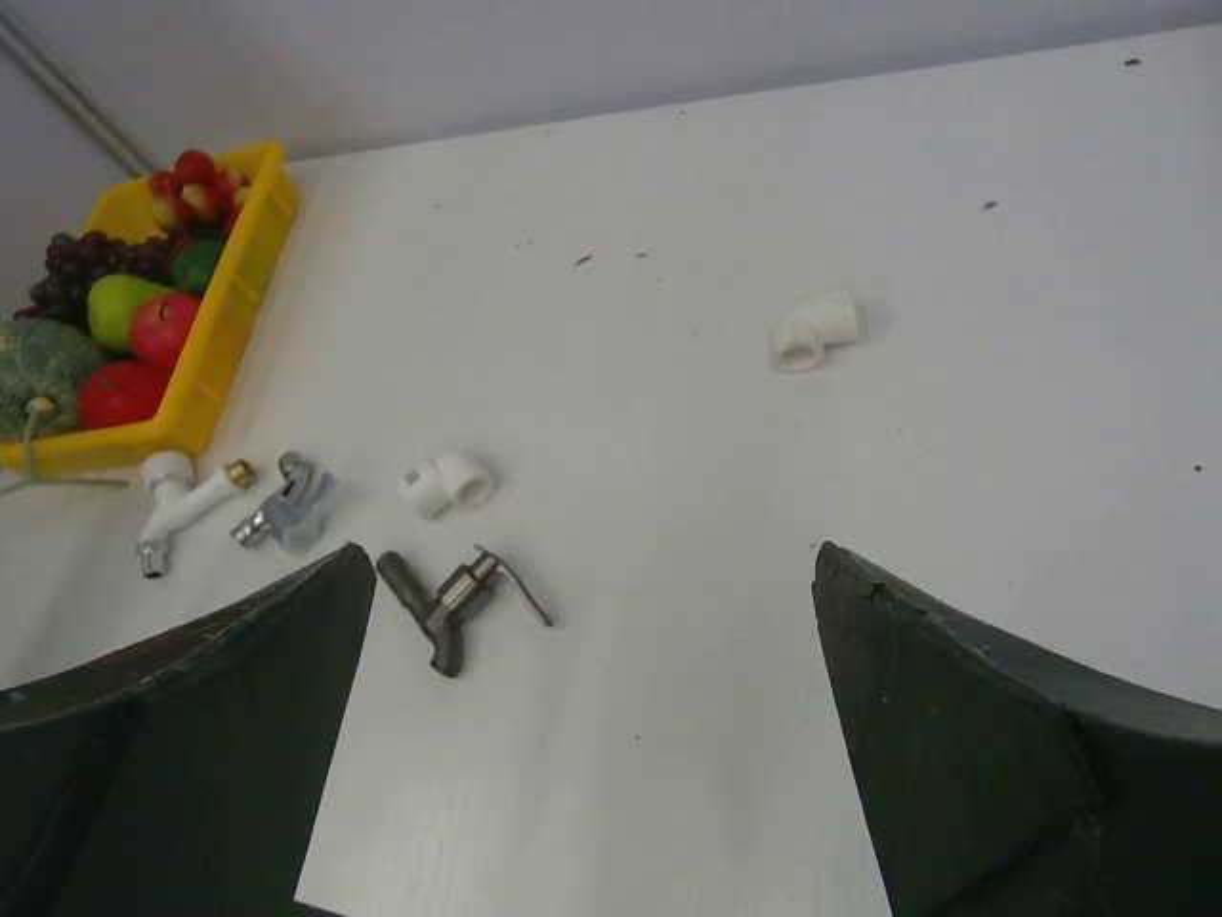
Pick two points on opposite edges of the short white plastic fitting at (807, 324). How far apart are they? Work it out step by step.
Real size ≈ 3.6 cm
Edge pixels: (796, 308), (826, 353)
Size in pixels = √((826 - 796)² + (353 - 308)²) = 54 px
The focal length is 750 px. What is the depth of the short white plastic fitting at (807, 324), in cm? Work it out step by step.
Depth = focal length × real size / size in pixels = 750 × 3.6 / 54 = 50.0 cm
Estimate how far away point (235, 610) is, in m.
0.107
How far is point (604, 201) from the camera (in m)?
0.673
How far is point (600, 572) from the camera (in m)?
0.489
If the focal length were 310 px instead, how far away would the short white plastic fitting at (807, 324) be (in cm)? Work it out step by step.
Depth = focal length × real size / size in pixels = 310 × 3.6 / 54 = 20.7 cm
